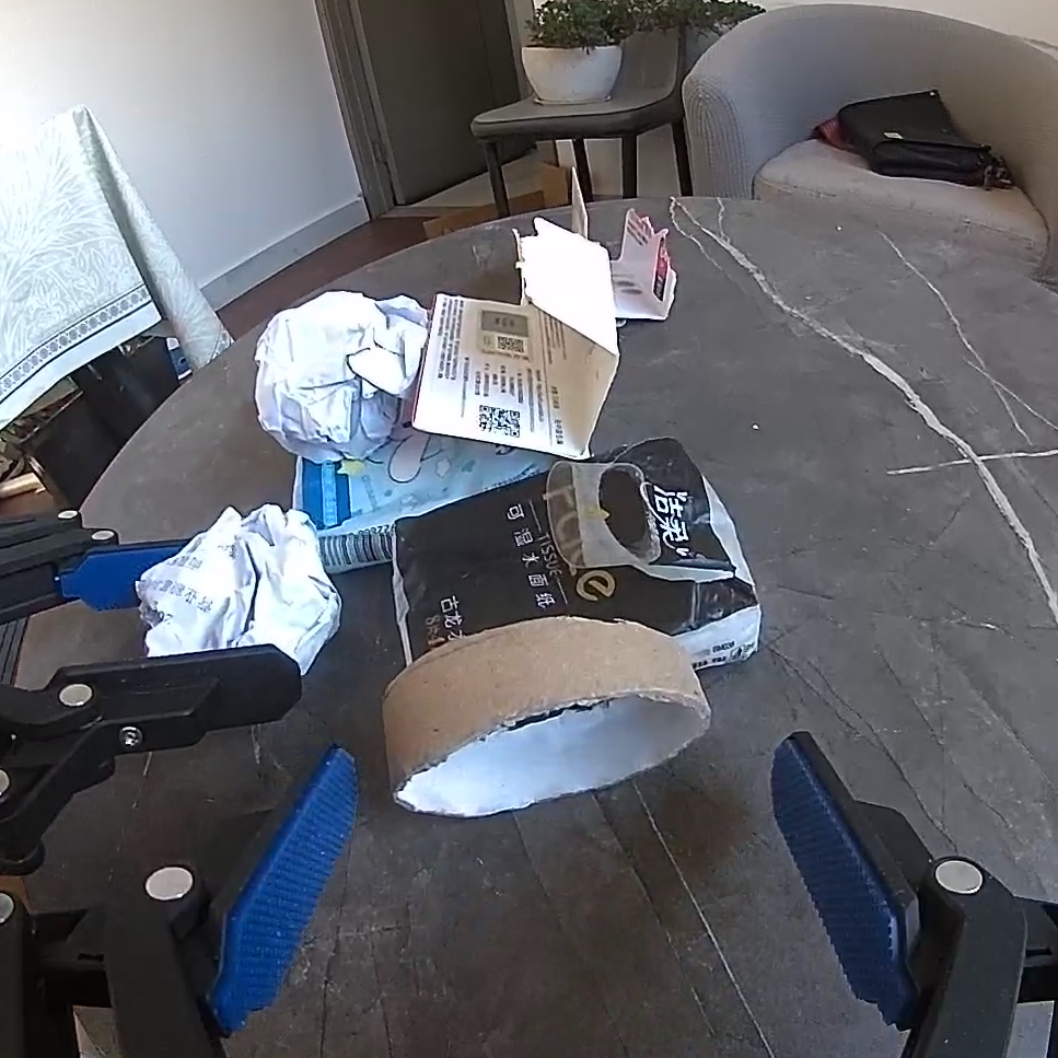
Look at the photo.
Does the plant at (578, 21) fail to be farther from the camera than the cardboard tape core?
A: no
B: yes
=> A
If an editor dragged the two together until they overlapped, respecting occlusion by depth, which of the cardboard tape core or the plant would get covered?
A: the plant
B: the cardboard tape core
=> A
